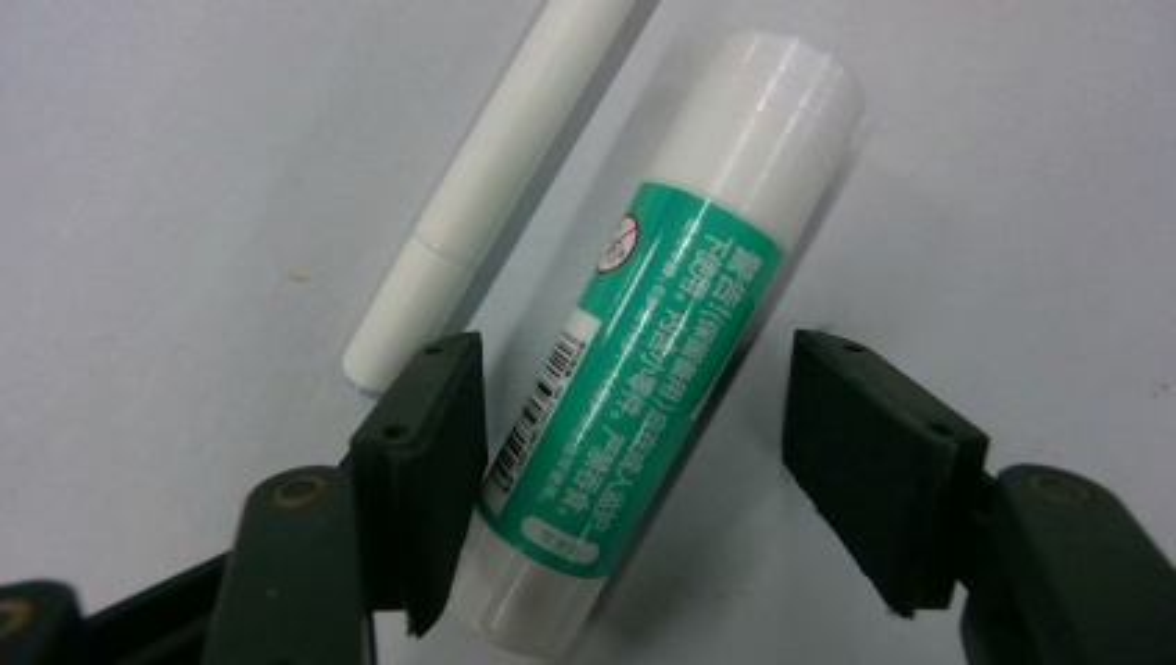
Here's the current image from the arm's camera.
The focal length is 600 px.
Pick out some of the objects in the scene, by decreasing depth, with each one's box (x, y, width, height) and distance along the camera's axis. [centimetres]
white marker pen: [344, 0, 291, 391], 10.3 cm
green glue stick: [449, 33, 414, 624], 8.4 cm

